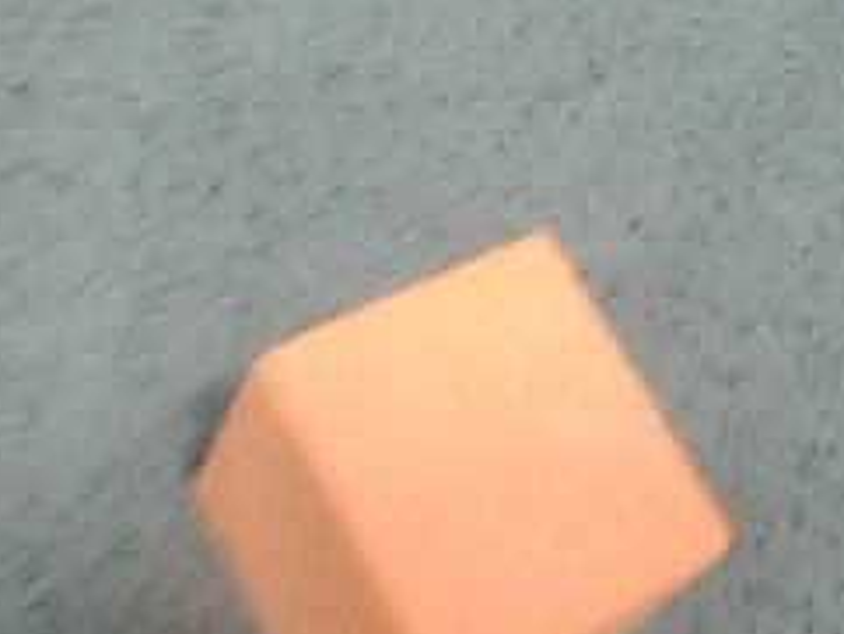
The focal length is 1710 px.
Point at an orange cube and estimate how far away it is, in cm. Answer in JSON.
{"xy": [453, 499], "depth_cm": 26.6}
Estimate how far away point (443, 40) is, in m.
0.396
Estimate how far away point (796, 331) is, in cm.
37.8
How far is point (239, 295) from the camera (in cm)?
34.4
